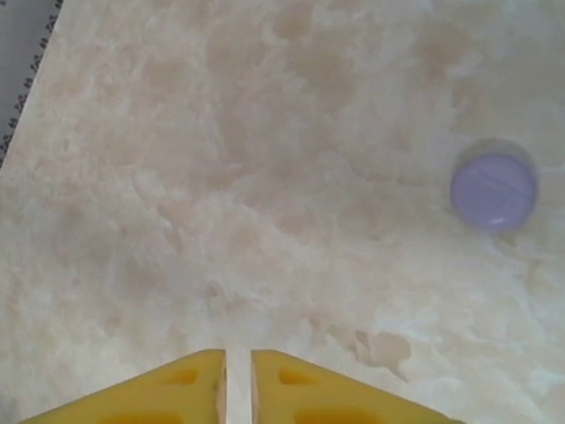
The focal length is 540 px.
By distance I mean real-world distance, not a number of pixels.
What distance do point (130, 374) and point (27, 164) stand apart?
0.960ft

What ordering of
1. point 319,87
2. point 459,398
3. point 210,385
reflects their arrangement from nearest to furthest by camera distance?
point 210,385
point 459,398
point 319,87

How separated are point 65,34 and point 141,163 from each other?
23.5 centimetres

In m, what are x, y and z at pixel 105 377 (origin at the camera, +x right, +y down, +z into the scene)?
(-0.164, 0.152, 0.489)

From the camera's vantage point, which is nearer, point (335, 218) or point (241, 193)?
point (335, 218)

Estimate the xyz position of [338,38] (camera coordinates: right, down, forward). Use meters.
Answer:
(0.045, -0.142, 0.431)

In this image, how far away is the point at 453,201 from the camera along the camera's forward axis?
0.35m

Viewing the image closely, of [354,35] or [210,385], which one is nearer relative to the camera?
[210,385]

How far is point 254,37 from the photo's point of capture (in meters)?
0.47

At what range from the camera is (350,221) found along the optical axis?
1.315 ft

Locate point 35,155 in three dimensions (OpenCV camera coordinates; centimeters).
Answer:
(-29.1, -6.7, 60.3)

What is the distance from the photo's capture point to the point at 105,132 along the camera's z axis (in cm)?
55.0

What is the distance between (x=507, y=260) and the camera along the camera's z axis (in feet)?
1.14

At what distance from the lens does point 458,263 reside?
1.180 ft

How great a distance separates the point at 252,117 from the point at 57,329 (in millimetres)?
295

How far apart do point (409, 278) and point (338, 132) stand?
0.12m

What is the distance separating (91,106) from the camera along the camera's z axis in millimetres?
569

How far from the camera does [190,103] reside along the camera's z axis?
0.50 metres

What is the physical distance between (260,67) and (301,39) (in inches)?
1.70

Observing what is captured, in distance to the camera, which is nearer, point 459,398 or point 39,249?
point 459,398

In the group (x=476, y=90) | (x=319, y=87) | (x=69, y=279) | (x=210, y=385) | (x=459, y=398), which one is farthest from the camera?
(x=69, y=279)

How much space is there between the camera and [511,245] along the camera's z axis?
34.6cm

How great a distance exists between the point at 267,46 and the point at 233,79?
4.2 centimetres
